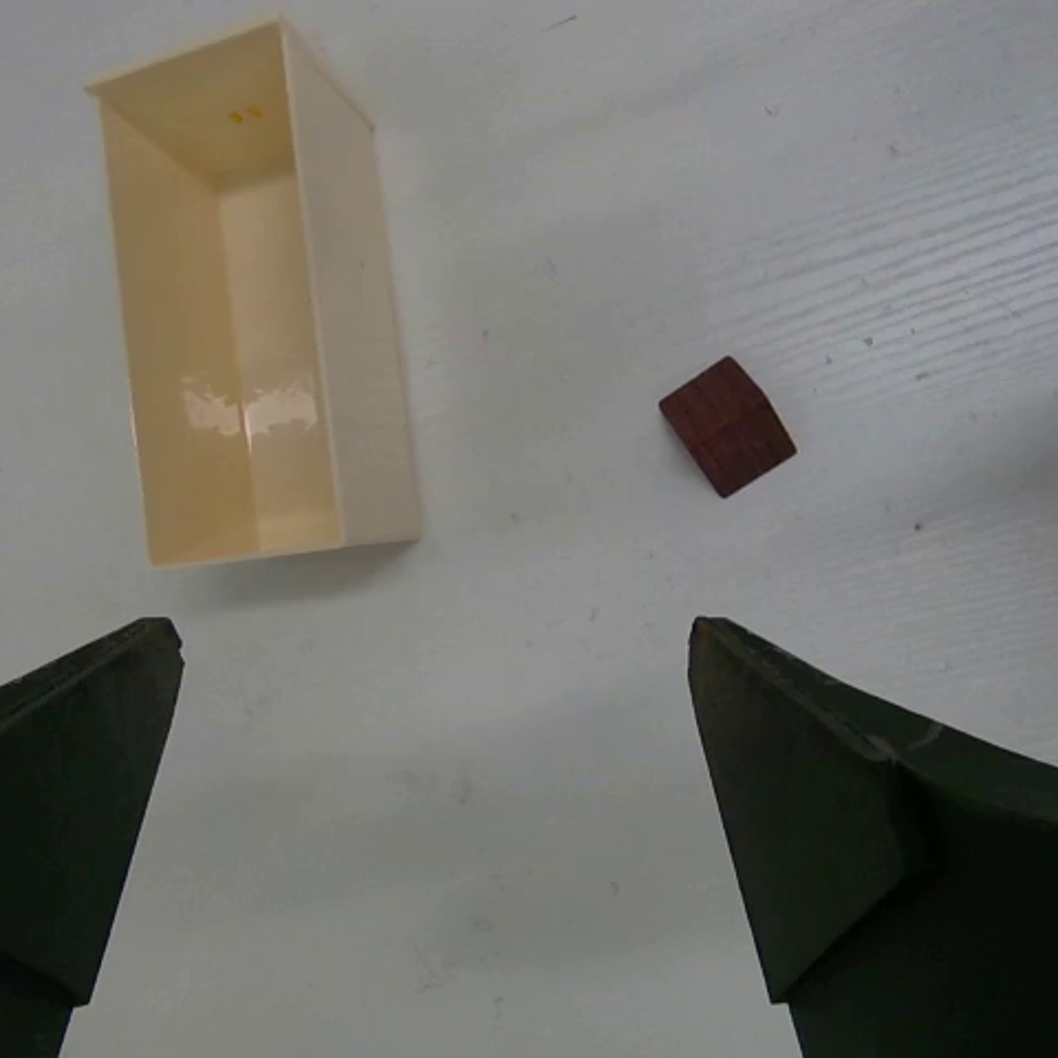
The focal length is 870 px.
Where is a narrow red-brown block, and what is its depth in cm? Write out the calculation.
Position in the image: (726, 419)
Opposite edges: (695, 377), (760, 474)
Size in pixels = sqrt((760 - 695)**2 + (474 - 377)**2) = 117 px
Real size ~ 4.0 cm
Distance = focal length * real size / size in pixels = 870 * 4.0 / 117 = 29.7 cm
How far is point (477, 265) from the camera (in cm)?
32.1
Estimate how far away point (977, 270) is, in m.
0.271
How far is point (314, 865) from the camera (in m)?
0.349
